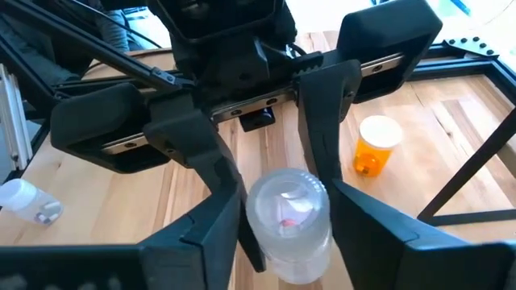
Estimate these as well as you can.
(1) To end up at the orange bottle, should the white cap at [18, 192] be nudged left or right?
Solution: right
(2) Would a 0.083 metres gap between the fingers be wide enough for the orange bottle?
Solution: yes
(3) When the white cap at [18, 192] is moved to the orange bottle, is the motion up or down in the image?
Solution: up
